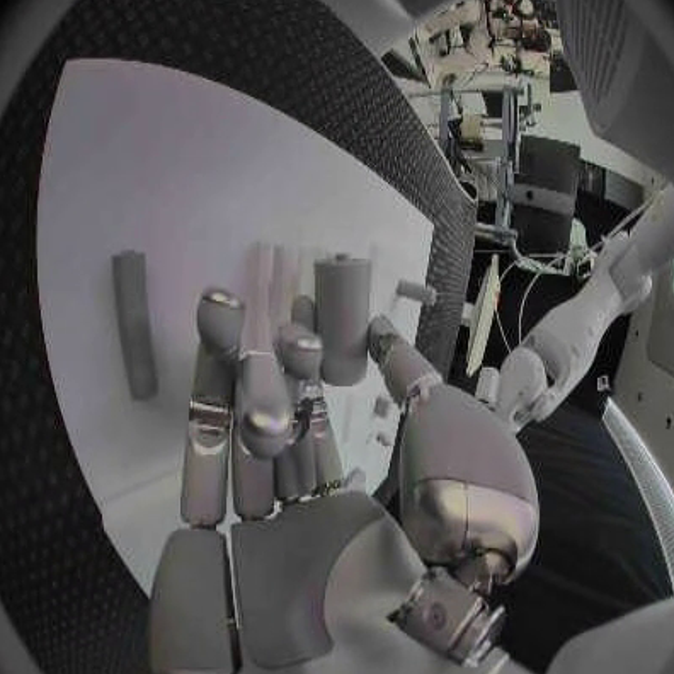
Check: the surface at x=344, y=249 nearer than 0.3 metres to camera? Yes.
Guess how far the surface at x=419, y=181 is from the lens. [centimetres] 26.3 centimetres.
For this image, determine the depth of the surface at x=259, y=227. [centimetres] 12.4 centimetres.
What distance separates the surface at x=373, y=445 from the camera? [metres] 0.315 metres.
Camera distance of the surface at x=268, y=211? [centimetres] 12.6 centimetres.
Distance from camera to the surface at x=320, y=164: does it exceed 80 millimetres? Yes.
